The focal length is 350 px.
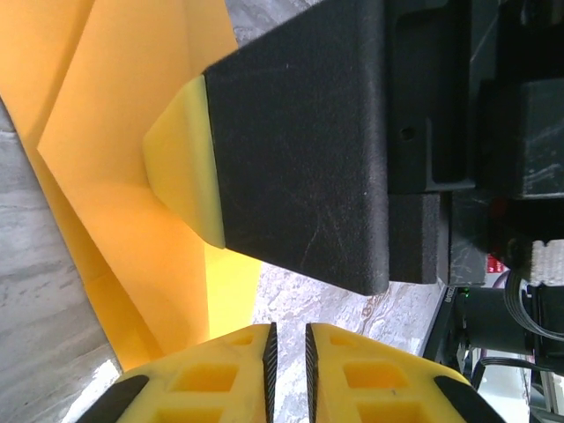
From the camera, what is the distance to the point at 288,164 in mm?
67

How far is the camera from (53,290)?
0.09m

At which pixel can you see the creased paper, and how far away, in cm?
(106,194), 10.3 cm

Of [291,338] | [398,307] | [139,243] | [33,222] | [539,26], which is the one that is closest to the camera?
[539,26]

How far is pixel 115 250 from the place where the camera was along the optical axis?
4.10 inches

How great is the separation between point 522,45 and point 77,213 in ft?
0.37

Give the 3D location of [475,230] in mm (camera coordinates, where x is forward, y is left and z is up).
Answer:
(77, -42, -4)

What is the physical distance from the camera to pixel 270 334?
0.266 feet

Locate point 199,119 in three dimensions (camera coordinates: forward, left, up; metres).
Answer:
(0.068, 0.017, 0.018)

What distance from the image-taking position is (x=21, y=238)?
8.7 centimetres

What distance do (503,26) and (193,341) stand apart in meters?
0.12

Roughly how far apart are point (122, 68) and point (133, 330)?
3.29 inches

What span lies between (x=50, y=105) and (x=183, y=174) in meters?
0.05

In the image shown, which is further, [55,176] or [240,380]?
[55,176]

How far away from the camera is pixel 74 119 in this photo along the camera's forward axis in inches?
3.87

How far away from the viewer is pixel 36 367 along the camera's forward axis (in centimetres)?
8.7

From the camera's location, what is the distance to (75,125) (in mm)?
98

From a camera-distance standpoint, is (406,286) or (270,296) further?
(406,286)
